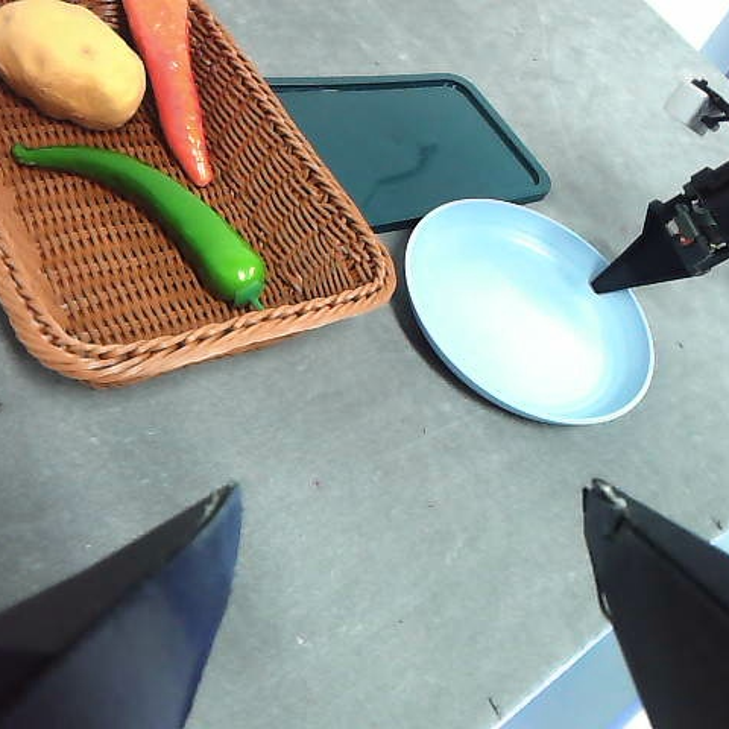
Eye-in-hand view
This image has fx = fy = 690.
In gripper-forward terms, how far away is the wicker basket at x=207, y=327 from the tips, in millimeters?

198 millimeters forward.

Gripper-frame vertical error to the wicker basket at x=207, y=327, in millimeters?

The gripper should go 23 millimeters down.

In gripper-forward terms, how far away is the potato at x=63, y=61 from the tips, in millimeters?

314 millimeters forward.

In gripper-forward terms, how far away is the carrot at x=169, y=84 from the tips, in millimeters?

360 millimeters forward.

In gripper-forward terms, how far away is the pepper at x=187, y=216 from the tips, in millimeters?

286 millimeters forward.

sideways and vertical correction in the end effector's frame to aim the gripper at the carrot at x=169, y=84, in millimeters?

Move 154 millimeters left and 84 millimeters up.

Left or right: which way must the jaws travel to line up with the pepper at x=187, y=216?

From what I can see, left.

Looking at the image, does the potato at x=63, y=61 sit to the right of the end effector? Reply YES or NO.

NO

